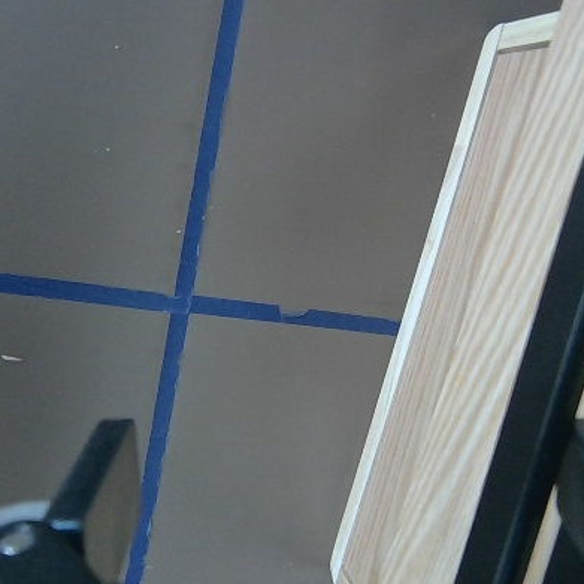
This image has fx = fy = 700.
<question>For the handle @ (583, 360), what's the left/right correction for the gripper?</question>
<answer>right: 1.7 in</answer>
